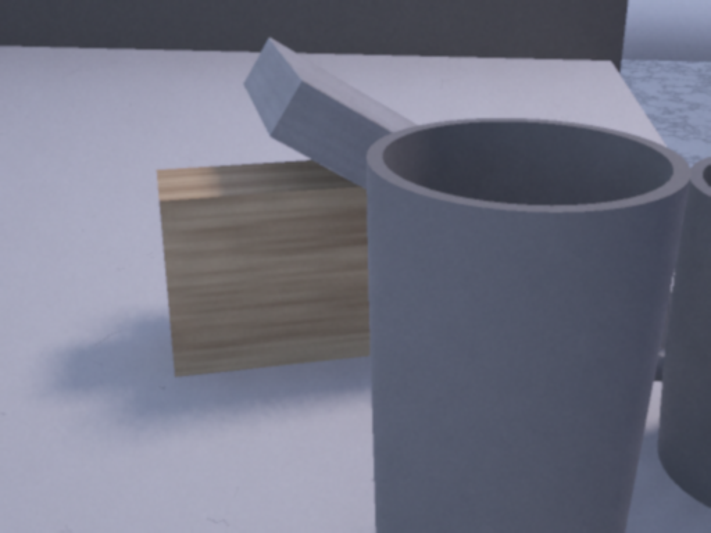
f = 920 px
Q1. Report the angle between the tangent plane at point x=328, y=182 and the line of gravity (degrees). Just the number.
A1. 89

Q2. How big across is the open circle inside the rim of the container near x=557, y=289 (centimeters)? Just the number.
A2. 7

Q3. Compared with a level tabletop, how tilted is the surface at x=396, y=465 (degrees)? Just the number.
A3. 88

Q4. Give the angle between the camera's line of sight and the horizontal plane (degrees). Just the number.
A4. 24

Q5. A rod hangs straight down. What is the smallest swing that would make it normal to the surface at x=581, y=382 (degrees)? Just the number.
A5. 88

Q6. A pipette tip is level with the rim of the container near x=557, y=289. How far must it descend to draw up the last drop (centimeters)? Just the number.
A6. 13

